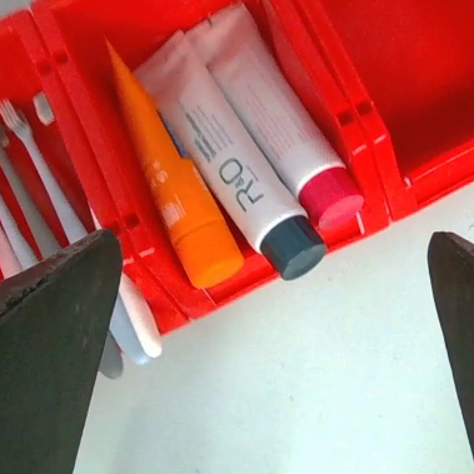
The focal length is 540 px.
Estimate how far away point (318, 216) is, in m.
0.262
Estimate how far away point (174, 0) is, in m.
0.300
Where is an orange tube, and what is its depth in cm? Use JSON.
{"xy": [201, 239], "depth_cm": 25.8}
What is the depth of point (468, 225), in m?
0.321
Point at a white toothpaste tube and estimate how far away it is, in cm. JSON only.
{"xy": [253, 195], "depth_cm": 26.0}
